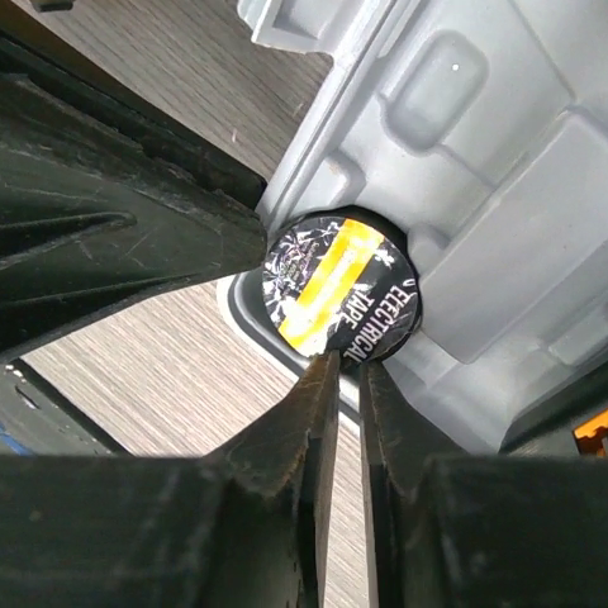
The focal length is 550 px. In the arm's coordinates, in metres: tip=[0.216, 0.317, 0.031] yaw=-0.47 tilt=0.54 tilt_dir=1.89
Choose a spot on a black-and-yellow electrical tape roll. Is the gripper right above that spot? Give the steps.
Black-and-yellow electrical tape roll: at (343, 285)
Going straight down, the gripper lands at: (346, 367)
Error right in the picture ≈ 0.002 m
Error up in the picture ≈ 0.028 m
Picture right, in the arm's axes = (cos(yaw), sin(yaw)) = (cos(-0.47), sin(-0.47)) = (0.892, -0.453)
Picture up, in the arm's axes = (-sin(yaw), cos(yaw)) = (0.453, 0.892)
Move = error right × picture right + error up × picture up = 0.002 × (0.892, -0.453) + 0.028 × (0.453, 0.892) = (0.014, 0.024) m
Goal = tip + move = (0.216, 0.317) + (0.014, 0.024) = (0.230, 0.341) m
Distance to move = √(0.014² + 0.024²) = 0.028 m
Lined up (within 0.02 m)? 0.028 ≥ 0.02, so no
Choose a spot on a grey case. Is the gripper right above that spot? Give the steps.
Grey case: at (578, 152)
Going straight down, the gripper lands at: (346, 367)
Error right in the picture ≈ 0.047 m
Error up in the picture ≈ 0.063 m
Picture right, in the arm's axes = (cos(yaw), sin(yaw)) = (cos(-0.47), sin(-0.47)) = (0.892, -0.453)
Picture up, in the arm's axes = (-sin(yaw), cos(yaw)) = (0.453, 0.892)
Move = error right × picture right + error up × picture up = 0.047 × (0.892, -0.453) + 0.063 × (0.453, 0.892) = (0.070, 0.035) m
Goal = tip + move = (0.216, 0.317) + (0.070, 0.035) = (0.286, 0.352) m
Distance to move = √(0.070² + 0.035²) = 0.078 m
Lined up (within 0.02 m)? 0.078 ≥ 0.02, so no
